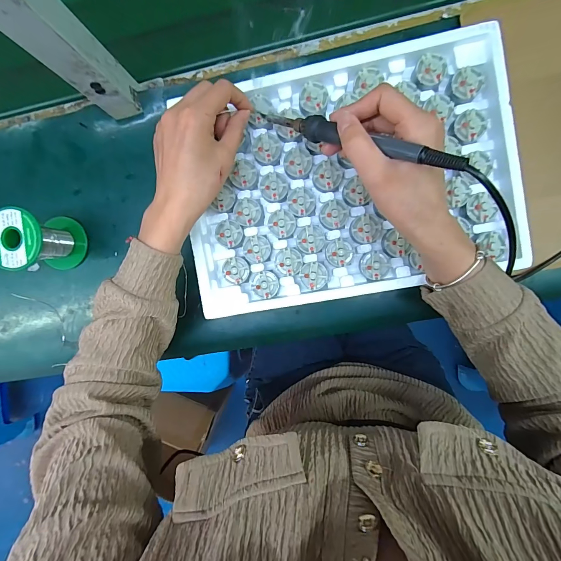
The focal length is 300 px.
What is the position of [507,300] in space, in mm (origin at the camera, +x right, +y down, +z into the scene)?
(195, 17, 262)

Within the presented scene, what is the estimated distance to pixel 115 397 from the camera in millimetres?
293

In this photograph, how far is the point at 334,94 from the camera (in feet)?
1.096

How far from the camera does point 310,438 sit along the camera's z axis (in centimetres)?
26.0

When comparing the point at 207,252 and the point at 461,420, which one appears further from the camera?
the point at 461,420

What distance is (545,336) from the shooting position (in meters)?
0.264

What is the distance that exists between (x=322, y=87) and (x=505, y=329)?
297 millimetres

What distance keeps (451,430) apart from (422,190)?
0.618ft

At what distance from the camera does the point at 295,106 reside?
1.131 feet

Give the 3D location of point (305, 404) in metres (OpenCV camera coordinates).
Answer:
(0.033, 0.160, 0.393)

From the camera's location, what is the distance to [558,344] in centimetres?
26.3

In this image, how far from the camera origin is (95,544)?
187 mm

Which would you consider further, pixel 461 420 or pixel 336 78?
pixel 461 420

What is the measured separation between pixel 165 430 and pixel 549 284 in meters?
0.879

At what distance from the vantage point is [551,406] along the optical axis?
0.271 metres

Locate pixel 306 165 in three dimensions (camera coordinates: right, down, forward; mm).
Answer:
(28, -126, 331)

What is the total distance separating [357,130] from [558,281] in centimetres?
31.0

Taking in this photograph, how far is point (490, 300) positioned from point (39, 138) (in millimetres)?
558

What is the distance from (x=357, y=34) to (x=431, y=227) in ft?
0.896

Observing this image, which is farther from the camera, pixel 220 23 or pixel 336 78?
pixel 220 23

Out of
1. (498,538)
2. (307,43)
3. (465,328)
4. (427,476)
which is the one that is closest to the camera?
(498,538)

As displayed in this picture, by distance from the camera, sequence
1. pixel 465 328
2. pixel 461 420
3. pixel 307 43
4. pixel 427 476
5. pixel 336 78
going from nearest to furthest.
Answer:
pixel 427 476, pixel 465 328, pixel 336 78, pixel 307 43, pixel 461 420

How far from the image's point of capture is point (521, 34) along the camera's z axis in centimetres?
37.6
